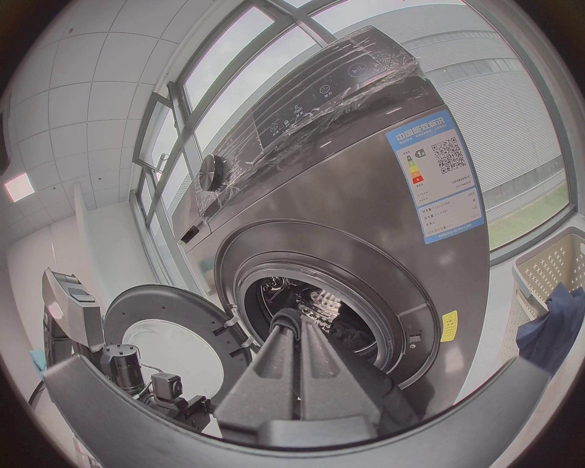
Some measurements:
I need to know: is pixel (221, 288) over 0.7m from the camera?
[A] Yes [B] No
[B] No
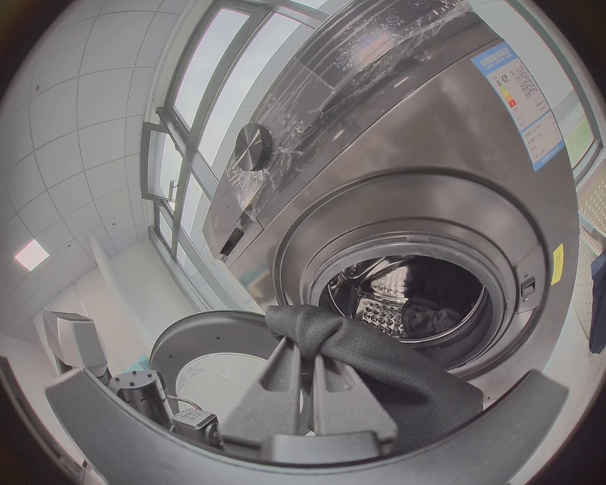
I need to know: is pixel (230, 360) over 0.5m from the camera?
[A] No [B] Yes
[A] No
